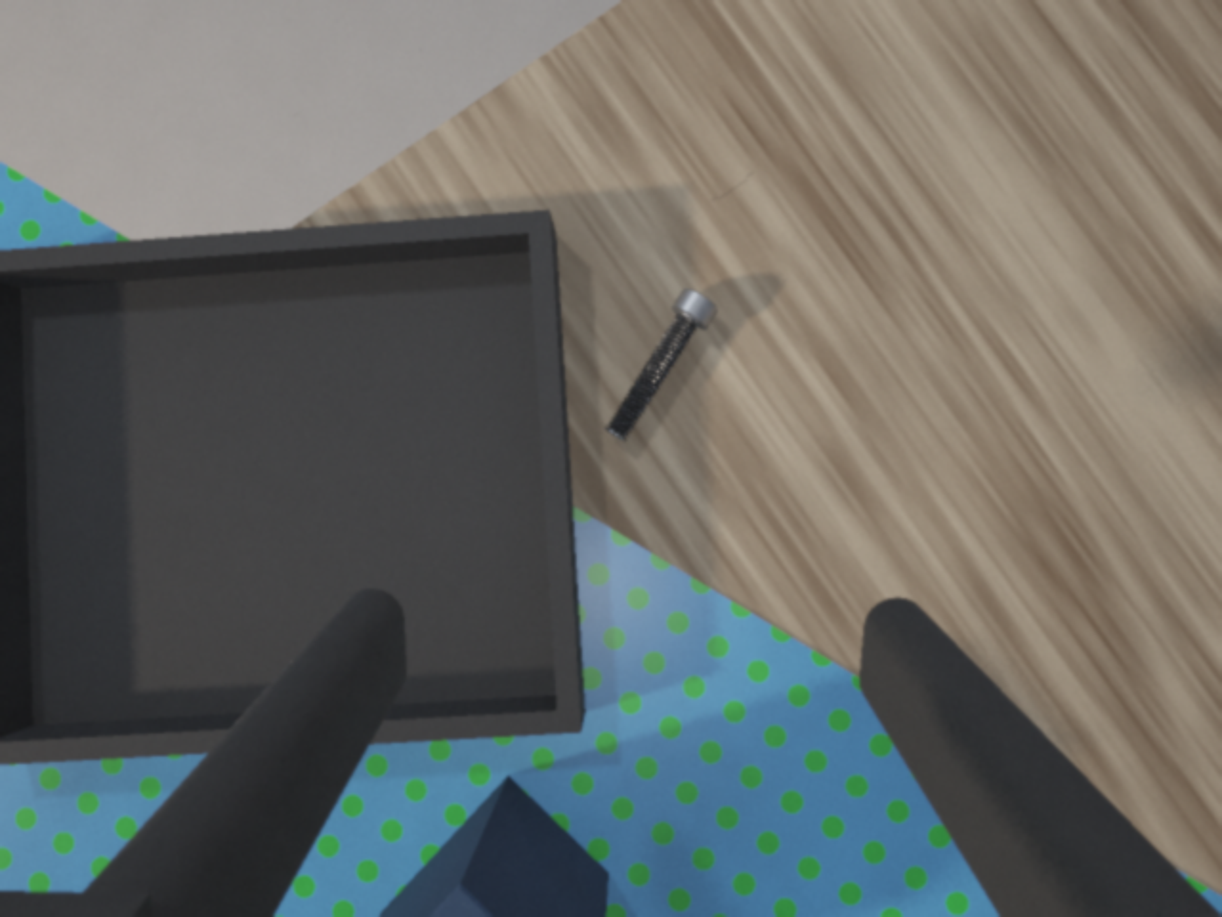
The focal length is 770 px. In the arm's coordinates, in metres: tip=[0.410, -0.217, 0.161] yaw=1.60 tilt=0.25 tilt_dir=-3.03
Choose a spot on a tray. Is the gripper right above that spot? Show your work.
Tray: pixel (283, 478)
Going straight down, the gripper lands at: (632, 582)
Gap right in the image: about -0.105 m
Gap up in the image: about 0.030 m
Image right, in the arm's axes = (cos(yaw), sin(yaw)) = (cos(1.60), sin(1.60)) = (-0.029, 1.000)
Image up, in the arm's axes = (-sin(yaw), cos(yaw)) = (-1.000, -0.029)
Move = gap right * image right + gap up * image up = -0.105 * (-0.029, 1.000) + 0.030 * (-1.000, -0.029) = (-0.027, -0.106) m
New position = tip + move = (0.410, -0.217) + (-0.027, -0.106) = (0.383, -0.323) m
Length of the move = sqrt((-0.027)^2 + (-0.106)^2) = 0.109 m
Lined up (within 0.02 m)? 0.109 >= 0.02, so no
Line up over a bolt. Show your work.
Bolt: pixel (663, 358)
Going straight down, the gripper lands at: (632, 582)
Gap right in the image: about 0.008 m
Gap up in the image: about 0.067 m
Image right, in the arm's axes = (cos(yaw), sin(yaw)) = (cos(1.60), sin(1.60)) = (-0.029, 1.000)
Image up, in the arm's axes = (-sin(yaw), cos(yaw)) = (-1.000, -0.029)
Move = gap right * image right + gap up * image up = 0.008 * (-0.029, 1.000) + 0.067 * (-1.000, -0.029) = (-0.067, 0.006) m
New position = tip + move = (0.410, -0.217) + (-0.067, 0.006) = (0.343, -0.211) m
Length of the move = sqrt((-0.067)^2 + 0.006^2) = 0.067 m
Lined up to begin with (within 0.02 m)? 0.067 >= 0.02, so no
